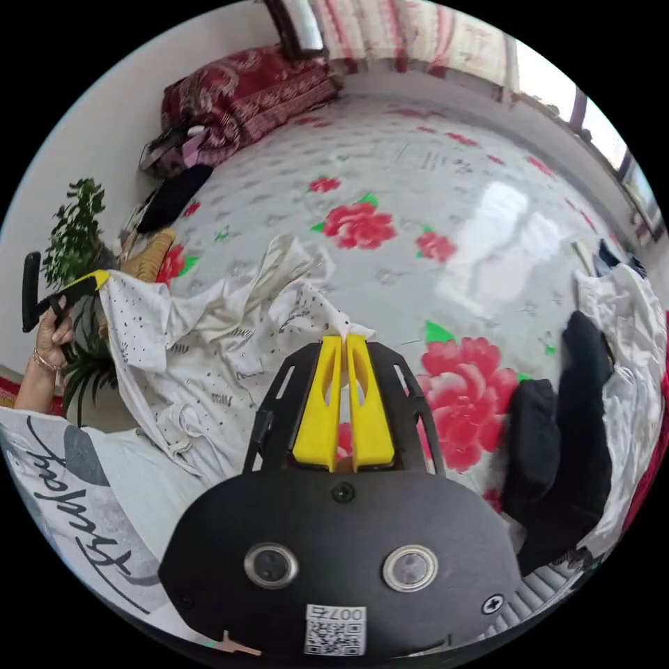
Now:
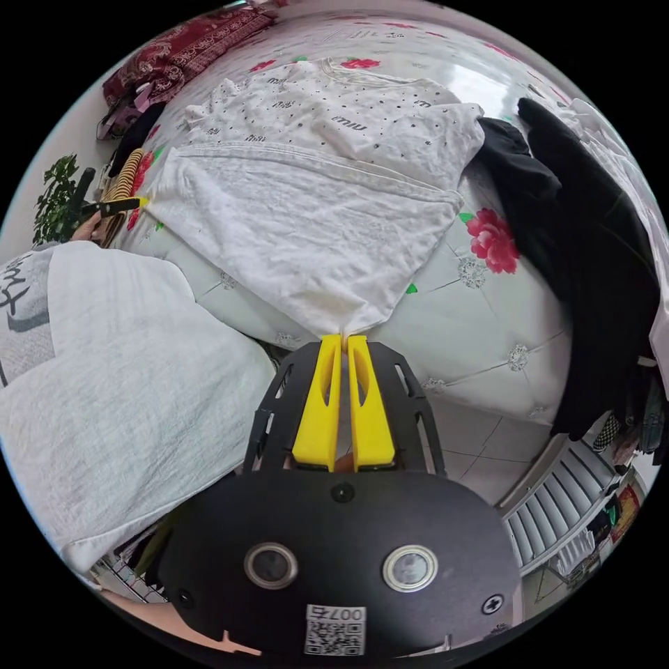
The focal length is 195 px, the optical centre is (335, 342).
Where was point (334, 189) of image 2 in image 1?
hidden
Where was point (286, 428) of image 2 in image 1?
on the gripper
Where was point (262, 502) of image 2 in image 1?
on the gripper
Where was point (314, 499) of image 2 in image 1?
on the gripper
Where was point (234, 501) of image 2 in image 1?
on the gripper
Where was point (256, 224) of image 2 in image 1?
hidden
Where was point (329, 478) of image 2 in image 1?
on the gripper
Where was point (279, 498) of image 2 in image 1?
on the gripper
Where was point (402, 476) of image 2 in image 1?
on the gripper
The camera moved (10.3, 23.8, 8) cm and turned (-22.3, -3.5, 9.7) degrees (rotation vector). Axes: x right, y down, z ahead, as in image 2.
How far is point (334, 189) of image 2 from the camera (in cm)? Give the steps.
Same point in image 1: hidden, so can't triangulate
Estimated depth: about 17.0 cm
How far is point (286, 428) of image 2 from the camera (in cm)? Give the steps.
Same point in image 1: it moves with the camera, so can't triangulate
Estimated depth: about 6.8 cm
